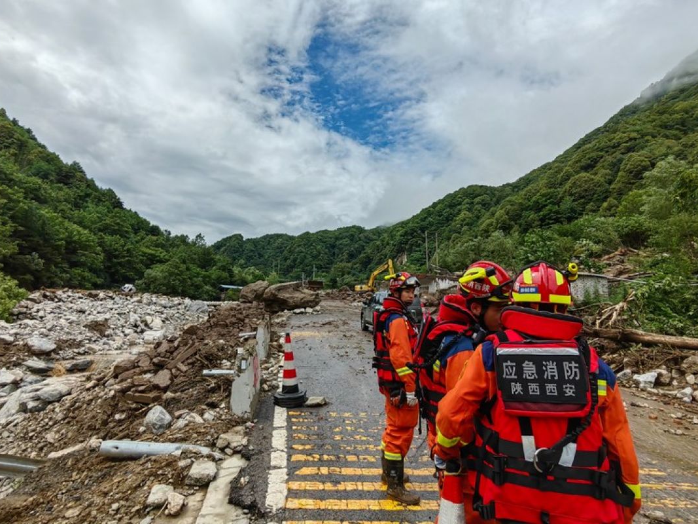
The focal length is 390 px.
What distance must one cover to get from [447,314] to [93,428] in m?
5.46

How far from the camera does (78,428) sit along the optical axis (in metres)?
5.72

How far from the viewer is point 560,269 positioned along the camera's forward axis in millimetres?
1962

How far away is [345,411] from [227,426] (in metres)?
1.82

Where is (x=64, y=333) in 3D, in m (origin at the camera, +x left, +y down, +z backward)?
(10.14, 2.53, -13.85)

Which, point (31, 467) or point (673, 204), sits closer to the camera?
point (31, 467)

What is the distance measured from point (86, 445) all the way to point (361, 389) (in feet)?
13.6

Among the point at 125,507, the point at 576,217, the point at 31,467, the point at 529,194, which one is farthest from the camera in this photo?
the point at 529,194

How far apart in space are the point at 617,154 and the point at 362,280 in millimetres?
45773

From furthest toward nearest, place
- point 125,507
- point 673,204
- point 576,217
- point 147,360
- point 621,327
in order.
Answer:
point 576,217
point 673,204
point 621,327
point 147,360
point 125,507

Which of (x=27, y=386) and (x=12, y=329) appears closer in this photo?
(x=27, y=386)

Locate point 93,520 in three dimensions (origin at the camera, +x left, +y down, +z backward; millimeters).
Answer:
(2042, 2060, -3105)

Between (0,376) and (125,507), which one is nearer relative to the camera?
(125,507)

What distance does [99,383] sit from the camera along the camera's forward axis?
24.9 feet

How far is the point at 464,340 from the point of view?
2.42 metres

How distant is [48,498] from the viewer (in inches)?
144

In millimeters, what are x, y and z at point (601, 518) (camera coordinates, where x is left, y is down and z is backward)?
(-1016, 1031, -1599)

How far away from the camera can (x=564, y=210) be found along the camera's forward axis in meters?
48.6

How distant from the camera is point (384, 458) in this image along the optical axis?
349cm

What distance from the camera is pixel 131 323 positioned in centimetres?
1673

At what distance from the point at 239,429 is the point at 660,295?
1068cm

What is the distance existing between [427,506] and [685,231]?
12145 millimetres

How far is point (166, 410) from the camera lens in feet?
17.3
